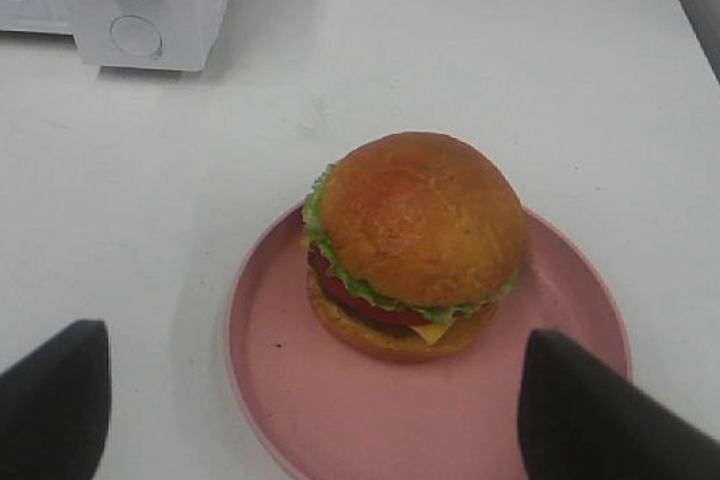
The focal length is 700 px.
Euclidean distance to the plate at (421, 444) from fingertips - 248 millimetres
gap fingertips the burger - 215 millimetres
